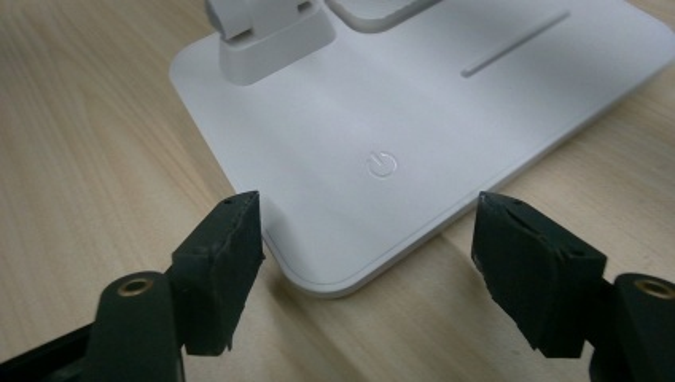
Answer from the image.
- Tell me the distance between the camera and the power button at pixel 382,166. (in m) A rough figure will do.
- 0.12m
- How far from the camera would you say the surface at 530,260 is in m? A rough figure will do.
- 0.07m
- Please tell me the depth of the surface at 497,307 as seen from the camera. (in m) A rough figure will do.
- 0.10m
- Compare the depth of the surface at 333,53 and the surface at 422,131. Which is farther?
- the surface at 333,53
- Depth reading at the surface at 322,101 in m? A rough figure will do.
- 0.14m
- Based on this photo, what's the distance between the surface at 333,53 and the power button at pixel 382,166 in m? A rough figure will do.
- 0.06m
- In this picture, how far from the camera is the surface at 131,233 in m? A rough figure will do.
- 0.12m
